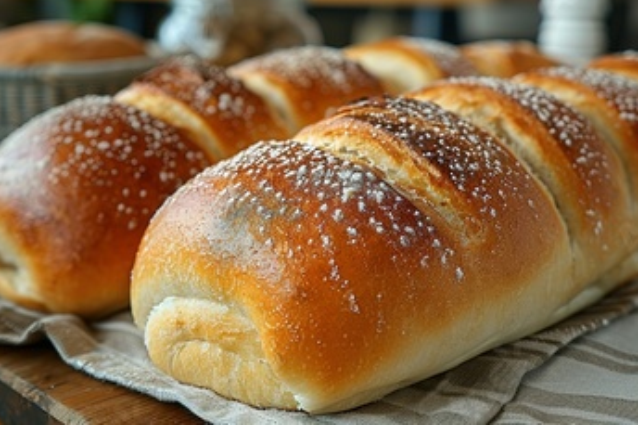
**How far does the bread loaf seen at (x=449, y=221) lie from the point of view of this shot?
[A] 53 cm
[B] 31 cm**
[A]

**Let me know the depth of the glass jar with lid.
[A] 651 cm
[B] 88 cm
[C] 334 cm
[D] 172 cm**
[B]

